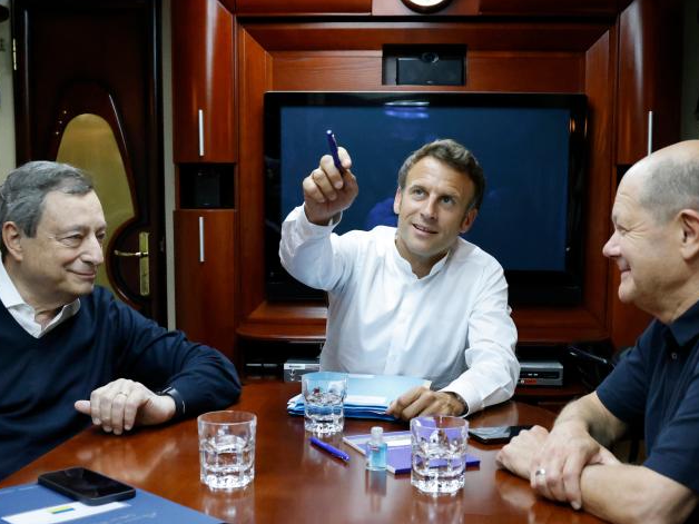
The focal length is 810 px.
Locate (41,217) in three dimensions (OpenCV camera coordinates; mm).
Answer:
(-653, -95, 1769)

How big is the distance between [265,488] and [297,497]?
6 centimetres

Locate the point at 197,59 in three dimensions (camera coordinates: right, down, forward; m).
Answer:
(-0.66, -0.88, 3.57)

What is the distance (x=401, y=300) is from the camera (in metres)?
2.23

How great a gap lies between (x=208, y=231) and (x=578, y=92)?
1.76 meters

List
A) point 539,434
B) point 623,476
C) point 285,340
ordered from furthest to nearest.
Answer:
point 285,340
point 539,434
point 623,476

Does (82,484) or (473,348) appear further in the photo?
(473,348)

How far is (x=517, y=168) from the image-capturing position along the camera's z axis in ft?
11.8

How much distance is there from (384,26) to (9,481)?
9.12ft

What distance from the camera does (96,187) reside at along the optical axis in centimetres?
396

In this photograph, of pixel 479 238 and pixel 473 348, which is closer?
pixel 473 348

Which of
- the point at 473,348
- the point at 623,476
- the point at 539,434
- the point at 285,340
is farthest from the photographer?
the point at 285,340

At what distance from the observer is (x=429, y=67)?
12.0 ft

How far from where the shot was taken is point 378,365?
223cm

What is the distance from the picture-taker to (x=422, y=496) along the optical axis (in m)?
1.19

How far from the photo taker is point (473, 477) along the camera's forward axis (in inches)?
50.4

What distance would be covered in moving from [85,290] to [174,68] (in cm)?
206

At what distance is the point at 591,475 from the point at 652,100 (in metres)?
2.63

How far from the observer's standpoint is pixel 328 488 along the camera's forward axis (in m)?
1.22

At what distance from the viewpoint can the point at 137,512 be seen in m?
1.09

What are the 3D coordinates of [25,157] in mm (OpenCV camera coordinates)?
(-1555, -502, 3999)

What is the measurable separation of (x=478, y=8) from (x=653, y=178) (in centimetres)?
240
